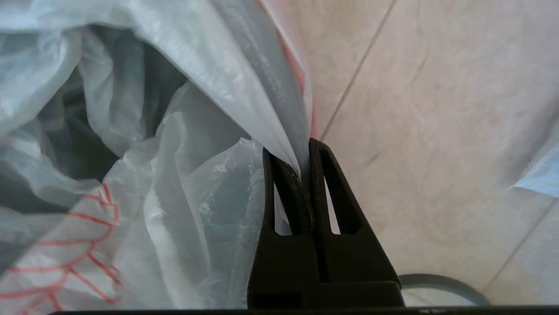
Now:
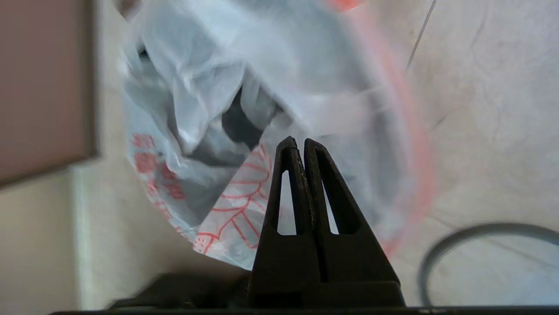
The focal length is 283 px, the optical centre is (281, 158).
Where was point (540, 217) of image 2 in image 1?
[456, 269]
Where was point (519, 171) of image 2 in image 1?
[442, 221]
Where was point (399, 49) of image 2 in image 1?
[339, 72]
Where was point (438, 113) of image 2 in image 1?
[372, 150]
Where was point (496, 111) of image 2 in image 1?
[427, 156]
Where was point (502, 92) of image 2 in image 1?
[435, 136]
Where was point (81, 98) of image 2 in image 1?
out of view
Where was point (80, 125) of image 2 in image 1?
out of view
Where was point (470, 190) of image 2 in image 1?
[395, 237]
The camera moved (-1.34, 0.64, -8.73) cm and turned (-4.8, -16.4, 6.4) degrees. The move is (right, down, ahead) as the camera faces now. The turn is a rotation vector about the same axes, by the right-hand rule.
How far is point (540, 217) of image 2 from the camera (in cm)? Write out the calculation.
In image 1: (456, 269)
Lens distortion: small
Corrected for the turn = (456, 269) rotated by (4.8, 16.4, -6.4) degrees = (602, 239)
Parallax in x = 602 - 540 = 62 px
Pixels from centre = 602 - 281 = 321 px
Depth = (focal length × move right - pixels from centre × move ahead) / parallax = (283 × (-1.34) - 321 × (-8.73)) / 62 = (-379.22 - (-2802.33)) / 62 = 2423.11 / 62 = 39.1 cm
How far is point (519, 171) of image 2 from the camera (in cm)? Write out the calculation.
In image 1: (442, 221)
Lens distortion: small
Corrected for the turn = (442, 221) rotated by (4.8, 16.4, -6.4) degrees = (577, 181)
Parallax in x = 577 - 519 = 58 px
Pixels from centre = 577 - 281 = 296 px
Depth = (focal length × move right - pixels from centre × move ahead) / parallax = (283 × (-1.34) - 296 × (-8.73)) / 58 = (-379.22 - (-2584.08)) / 58 = 2204.86 / 58 = 38.0 cm
